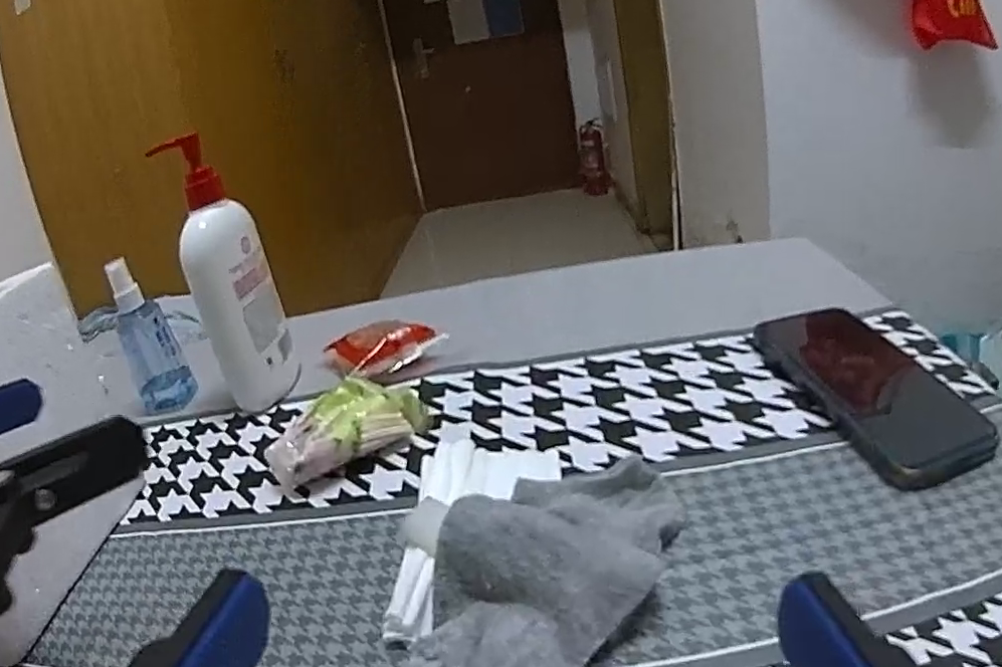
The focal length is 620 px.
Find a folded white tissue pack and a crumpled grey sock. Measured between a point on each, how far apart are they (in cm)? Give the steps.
Folded white tissue pack: at (460, 477), depth ≈ 29.5 cm
Crumpled grey sock: at (552, 598), depth ≈ 20.9 cm
Difference in the image plane ≈ 5.2 cm
Depth difference = 29.5 - 20.9 = 8.6 cm
Distance = √(difference in the image plane² + depth difference²) = √(5.2² + 8.6²) = 10.0 cm
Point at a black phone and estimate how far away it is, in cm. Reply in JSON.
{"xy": [873, 394], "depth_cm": 29.3}
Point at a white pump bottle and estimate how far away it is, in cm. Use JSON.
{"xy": [235, 307], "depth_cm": 37.3}
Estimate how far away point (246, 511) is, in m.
0.317
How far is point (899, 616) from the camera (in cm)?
19.4
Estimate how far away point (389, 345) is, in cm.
40.8
